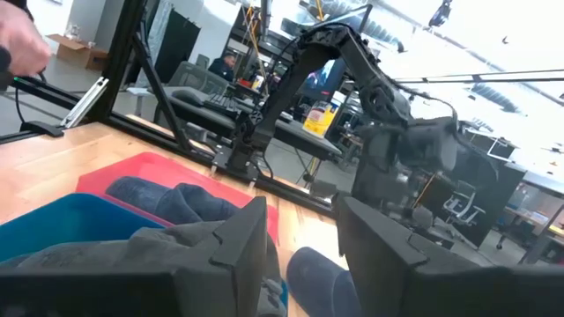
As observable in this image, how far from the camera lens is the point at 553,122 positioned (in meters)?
3.78

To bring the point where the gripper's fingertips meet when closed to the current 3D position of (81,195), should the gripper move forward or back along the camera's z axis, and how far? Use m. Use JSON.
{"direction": "forward", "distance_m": 0.194}

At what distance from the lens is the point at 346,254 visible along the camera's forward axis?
96 millimetres

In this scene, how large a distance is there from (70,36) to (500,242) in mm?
6277

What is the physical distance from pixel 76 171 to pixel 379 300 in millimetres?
542

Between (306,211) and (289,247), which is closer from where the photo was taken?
(289,247)

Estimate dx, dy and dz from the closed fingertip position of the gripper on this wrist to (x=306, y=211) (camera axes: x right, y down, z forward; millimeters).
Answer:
(63, 126, 681)

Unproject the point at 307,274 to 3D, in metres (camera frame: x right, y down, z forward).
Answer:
(0.044, 0.184, 0.456)

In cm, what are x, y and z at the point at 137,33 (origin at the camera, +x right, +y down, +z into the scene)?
(-33.9, -30.1, 67.5)

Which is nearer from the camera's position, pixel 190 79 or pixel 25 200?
pixel 25 200

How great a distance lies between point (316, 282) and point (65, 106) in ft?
2.36

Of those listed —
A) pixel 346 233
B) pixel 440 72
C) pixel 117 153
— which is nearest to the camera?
pixel 346 233

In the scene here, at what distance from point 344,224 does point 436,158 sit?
35.2 cm

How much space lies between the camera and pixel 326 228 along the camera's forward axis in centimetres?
73.9

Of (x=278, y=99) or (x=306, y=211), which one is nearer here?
(x=278, y=99)

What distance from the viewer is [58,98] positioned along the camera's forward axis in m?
0.69

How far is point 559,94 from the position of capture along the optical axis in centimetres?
369.9

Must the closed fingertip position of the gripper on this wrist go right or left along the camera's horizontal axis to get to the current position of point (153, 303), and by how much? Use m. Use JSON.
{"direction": "left", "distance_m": 0.025}

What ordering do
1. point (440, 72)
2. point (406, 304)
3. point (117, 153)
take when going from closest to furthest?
point (406, 304), point (117, 153), point (440, 72)

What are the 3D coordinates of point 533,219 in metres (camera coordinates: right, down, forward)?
(3.240, 0.767, 3.596)

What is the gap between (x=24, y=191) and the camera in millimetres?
378

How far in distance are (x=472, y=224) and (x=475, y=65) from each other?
2116 millimetres

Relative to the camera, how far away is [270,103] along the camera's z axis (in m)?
0.70

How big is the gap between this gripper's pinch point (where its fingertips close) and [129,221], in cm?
28.1

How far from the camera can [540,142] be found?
383.1cm

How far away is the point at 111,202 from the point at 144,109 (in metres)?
2.02

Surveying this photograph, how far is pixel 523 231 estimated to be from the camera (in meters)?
3.53
